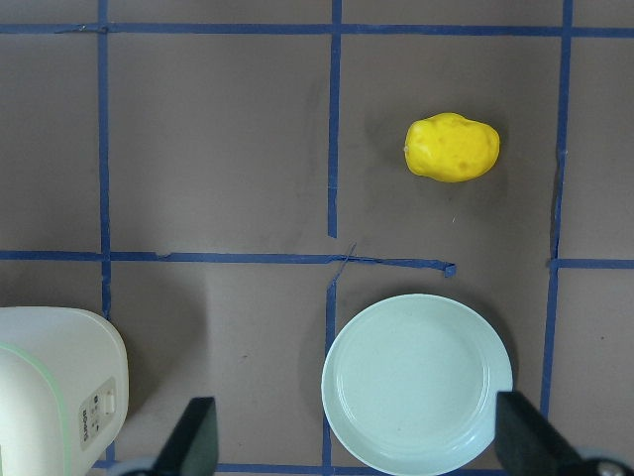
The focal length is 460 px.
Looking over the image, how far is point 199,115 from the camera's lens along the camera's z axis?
481mm

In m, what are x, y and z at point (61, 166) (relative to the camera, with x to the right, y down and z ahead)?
(-0.280, -0.074, 0.489)

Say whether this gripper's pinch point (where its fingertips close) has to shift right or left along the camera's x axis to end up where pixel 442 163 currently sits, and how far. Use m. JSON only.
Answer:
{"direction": "right", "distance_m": 0.101}

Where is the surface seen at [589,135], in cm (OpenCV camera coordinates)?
(27.8, -10.4, 47.6)

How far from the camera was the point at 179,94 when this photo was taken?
0.480 meters

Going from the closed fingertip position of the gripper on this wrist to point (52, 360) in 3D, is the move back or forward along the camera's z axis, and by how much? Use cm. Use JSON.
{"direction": "forward", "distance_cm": 21.0}

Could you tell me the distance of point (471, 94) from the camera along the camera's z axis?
47.4cm

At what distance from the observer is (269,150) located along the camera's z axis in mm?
484

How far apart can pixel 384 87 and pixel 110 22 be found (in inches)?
11.55

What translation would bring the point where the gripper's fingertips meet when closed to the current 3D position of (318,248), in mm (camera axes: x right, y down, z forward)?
(-16, -45, 333)

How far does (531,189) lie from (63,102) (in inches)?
19.77

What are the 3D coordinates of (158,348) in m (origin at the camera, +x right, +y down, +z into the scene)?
(-0.181, 0.126, 0.506)

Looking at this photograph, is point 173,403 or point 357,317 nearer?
point 357,317

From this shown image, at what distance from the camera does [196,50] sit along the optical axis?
0.475 meters

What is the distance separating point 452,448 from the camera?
498mm

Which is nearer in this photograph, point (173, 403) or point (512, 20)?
point (512, 20)

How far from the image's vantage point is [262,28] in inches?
18.59

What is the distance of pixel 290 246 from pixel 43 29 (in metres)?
0.345

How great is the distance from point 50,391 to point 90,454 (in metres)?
0.090

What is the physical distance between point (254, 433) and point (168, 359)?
0.415ft

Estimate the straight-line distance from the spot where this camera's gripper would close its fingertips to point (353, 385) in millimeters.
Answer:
352

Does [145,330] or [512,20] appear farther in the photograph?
[145,330]

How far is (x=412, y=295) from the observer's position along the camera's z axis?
1.555 ft

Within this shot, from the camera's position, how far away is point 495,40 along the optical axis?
46.9 centimetres

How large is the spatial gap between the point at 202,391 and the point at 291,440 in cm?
11.4
